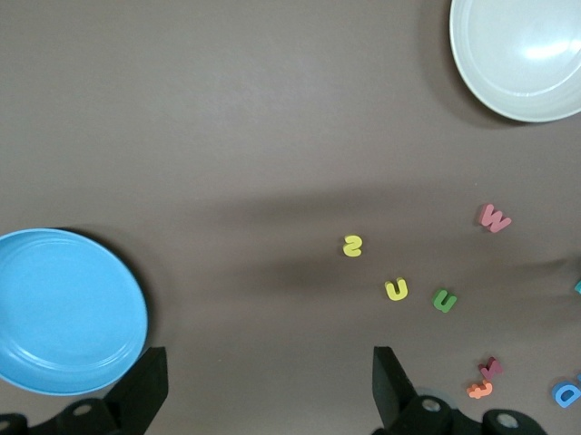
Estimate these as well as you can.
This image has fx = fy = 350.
Check whether the distance from the camera to the surface at (440, 112) exceeds 80 cm.
a) No b) Yes
a
At what distance from the camera does the surface at (525, 274) appear?
a) 74 cm b) 42 cm
b
Looking at this photo, what's the depth of the surface at (396, 54)?
a) 127 cm b) 83 cm c) 36 cm d) 55 cm
c
How far is the surface at (440, 112) to the surface at (73, 256)?
a) 43 cm b) 85 cm c) 332 cm d) 168 cm
a
In this picture, how far from the camera is the surface at (83, 376)?
a) 41 cm b) 23 cm
a
